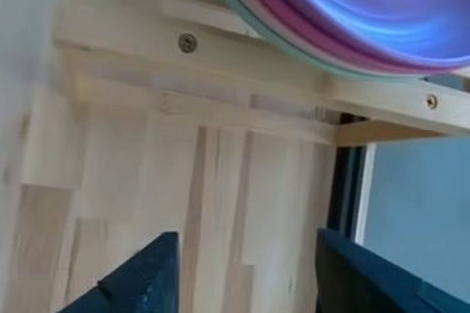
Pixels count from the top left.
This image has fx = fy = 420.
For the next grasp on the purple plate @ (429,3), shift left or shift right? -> With respect to the fingers, the purple plate @ (429,3) is located on the right.
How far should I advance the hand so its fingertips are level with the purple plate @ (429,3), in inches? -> Projected onto the approach axis, the distance from the fingertips to the purple plate @ (429,3) comes to 3.9 in.
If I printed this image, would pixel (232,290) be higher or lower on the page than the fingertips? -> Pixel (232,290) is lower in the image.
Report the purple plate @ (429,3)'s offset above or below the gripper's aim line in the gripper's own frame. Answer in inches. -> The TCP, moving up or down in the gripper's frame to center on the purple plate @ (429,3), needs to go 2.5 in up.
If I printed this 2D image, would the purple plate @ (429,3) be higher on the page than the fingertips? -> Yes.
